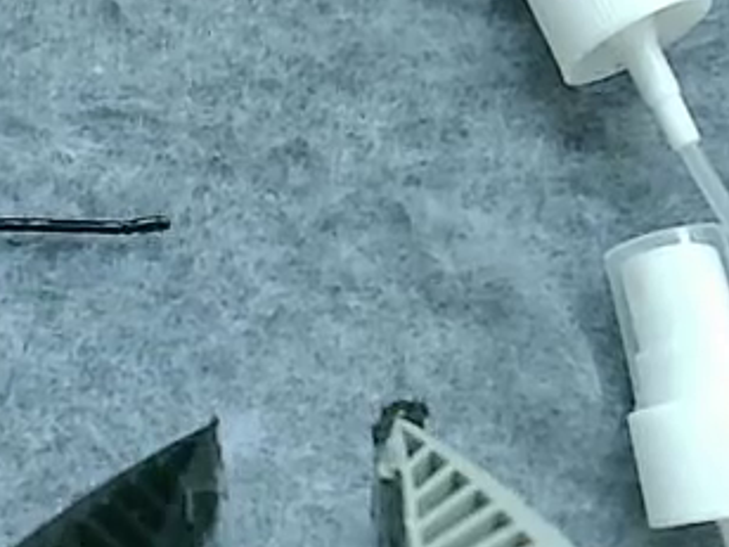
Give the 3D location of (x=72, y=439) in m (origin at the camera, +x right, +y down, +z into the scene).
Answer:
(-0.047, 0.027, 0.167)

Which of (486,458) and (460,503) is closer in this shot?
(460,503)

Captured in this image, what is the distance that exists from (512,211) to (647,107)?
27mm

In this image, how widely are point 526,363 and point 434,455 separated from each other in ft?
0.136

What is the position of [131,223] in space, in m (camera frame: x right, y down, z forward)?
(-0.037, -0.008, 0.169)

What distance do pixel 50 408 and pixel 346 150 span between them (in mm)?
64

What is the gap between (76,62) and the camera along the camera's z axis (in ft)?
0.583

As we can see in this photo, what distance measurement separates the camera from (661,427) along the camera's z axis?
0.152 meters

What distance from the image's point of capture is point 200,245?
17.2 centimetres

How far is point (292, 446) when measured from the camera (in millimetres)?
167

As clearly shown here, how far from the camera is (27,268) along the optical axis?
0.172 m

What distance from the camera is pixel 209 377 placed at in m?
0.169

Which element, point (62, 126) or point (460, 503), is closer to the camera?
point (460, 503)

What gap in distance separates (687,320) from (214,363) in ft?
0.231

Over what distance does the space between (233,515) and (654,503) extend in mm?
62

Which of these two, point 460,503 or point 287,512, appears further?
point 287,512

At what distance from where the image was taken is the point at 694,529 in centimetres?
16.5

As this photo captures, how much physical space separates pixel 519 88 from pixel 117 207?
68 millimetres

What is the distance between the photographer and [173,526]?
4.60 inches

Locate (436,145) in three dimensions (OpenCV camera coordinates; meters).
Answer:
(0.011, -0.021, 0.175)

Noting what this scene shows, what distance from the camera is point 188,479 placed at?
12.5cm
